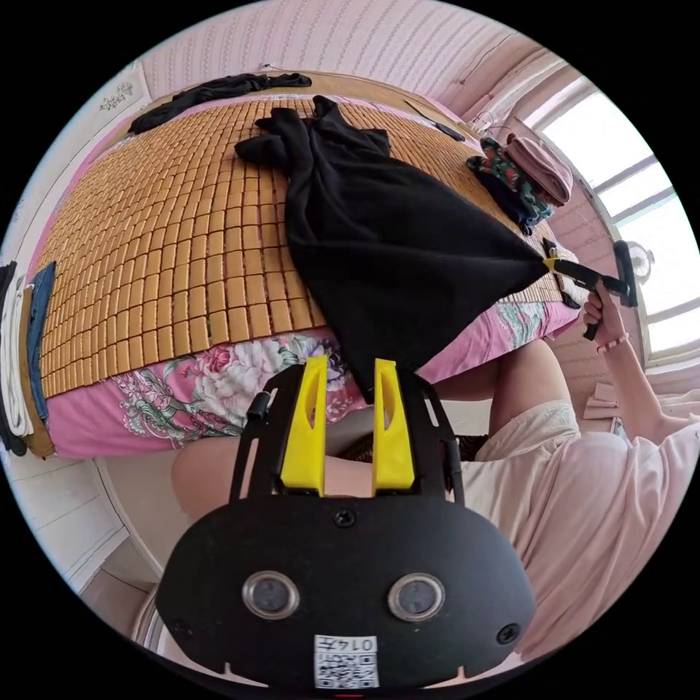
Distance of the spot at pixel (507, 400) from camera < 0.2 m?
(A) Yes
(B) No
(B) No

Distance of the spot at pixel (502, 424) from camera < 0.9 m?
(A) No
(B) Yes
(B) Yes

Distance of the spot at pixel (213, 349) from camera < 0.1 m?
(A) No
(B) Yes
(A) No

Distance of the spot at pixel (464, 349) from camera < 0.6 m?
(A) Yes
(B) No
(A) Yes

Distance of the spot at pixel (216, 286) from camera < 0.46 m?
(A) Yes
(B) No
(A) Yes

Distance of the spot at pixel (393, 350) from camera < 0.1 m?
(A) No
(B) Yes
(A) No

